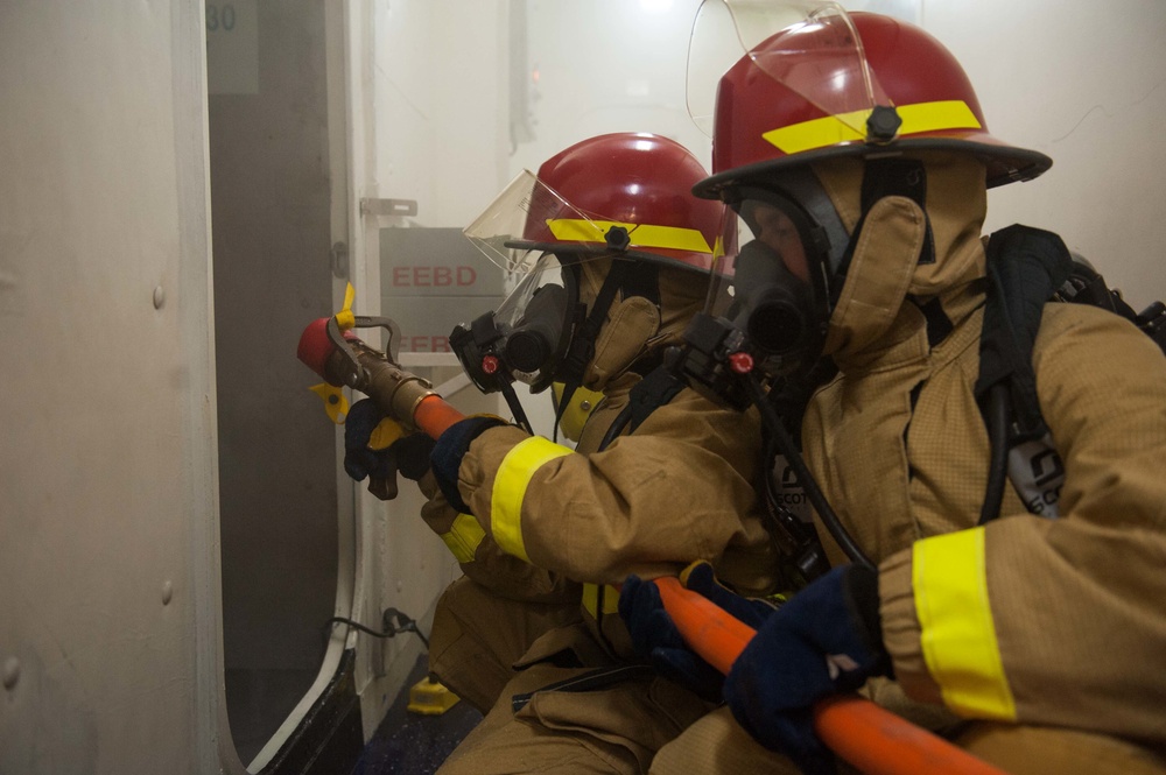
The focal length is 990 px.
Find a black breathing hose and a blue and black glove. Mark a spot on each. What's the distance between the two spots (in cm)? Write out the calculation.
Black breathing hose: pixel (806, 473), depth ~ 106.0 cm
Blue and black glove: pixel (667, 635), depth ~ 104.2 cm
Offset across the image ~ 22.6 cm
Depth offset = 106.0 - 104.2 = 1.8 cm
Straight-line distance = sqrt(offset across the image**2 + depth offset**2) = sqrt(22.6**2 + 1.8**2) = 22.7 cm
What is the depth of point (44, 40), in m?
0.98
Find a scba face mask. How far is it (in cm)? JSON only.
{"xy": [777, 282], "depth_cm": 108.4}
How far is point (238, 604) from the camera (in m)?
1.97
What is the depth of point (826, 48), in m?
1.11
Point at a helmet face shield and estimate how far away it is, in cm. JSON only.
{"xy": [536, 227], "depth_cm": 153.3}
